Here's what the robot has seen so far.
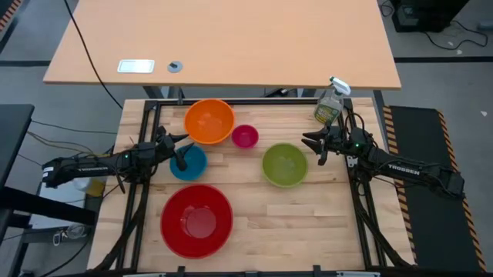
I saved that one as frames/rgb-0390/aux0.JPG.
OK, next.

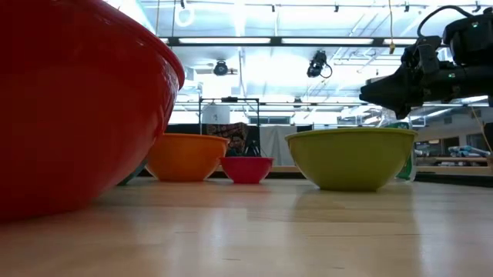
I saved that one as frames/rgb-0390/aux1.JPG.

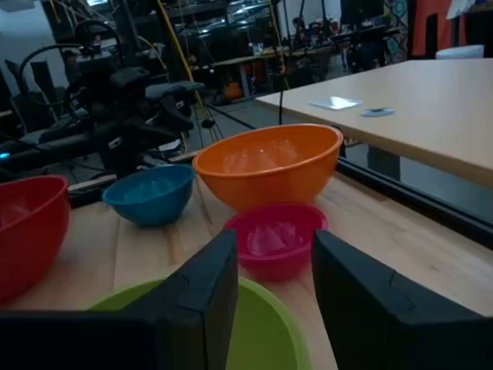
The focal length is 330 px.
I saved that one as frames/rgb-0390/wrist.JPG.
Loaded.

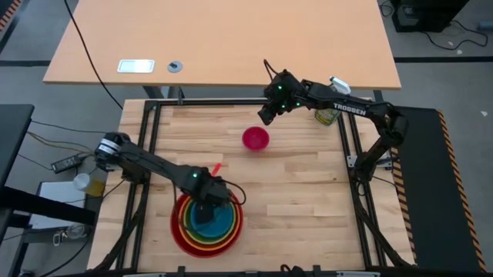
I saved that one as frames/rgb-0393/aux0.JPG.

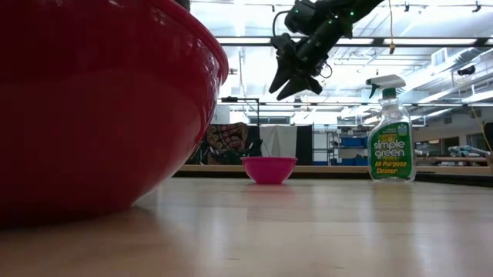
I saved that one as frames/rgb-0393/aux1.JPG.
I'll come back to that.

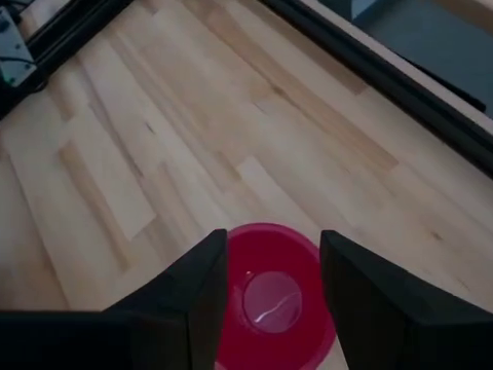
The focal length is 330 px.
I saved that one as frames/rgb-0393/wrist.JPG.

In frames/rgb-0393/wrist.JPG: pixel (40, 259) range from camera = 387 mm
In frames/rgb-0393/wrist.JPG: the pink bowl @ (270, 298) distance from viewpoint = 284 mm
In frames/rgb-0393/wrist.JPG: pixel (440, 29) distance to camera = 323 mm
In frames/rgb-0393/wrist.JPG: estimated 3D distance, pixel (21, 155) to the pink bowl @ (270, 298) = 405 mm
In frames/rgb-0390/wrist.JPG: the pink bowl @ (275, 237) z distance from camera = 409 mm
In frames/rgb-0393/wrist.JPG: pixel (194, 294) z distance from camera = 64 mm
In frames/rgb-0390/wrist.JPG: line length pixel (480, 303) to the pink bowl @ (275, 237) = 209 mm
